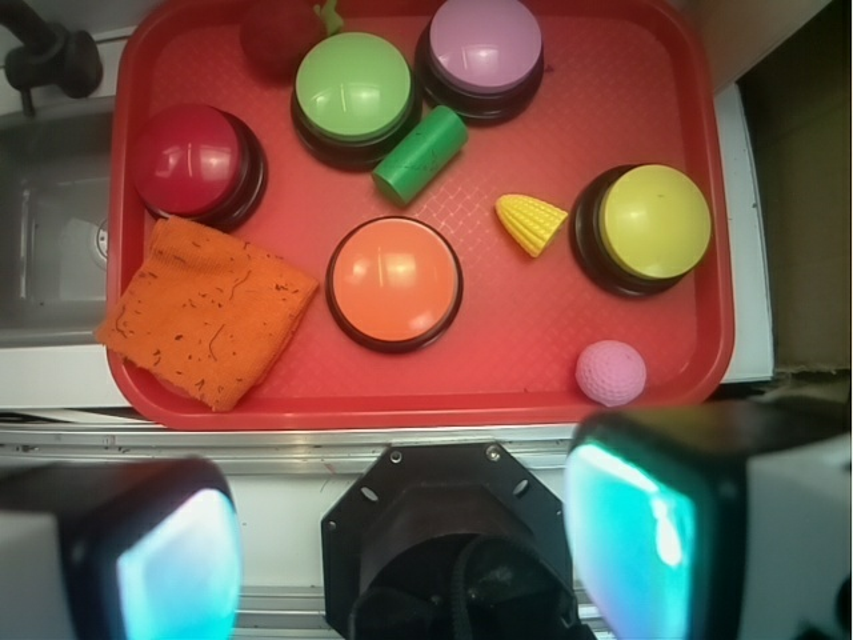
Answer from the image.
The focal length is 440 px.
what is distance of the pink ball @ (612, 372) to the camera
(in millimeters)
265
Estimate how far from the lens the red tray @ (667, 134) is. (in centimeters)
29.6
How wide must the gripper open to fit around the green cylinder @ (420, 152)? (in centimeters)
2.9
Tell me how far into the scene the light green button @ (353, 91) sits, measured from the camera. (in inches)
10.1
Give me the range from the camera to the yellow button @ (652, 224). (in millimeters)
254
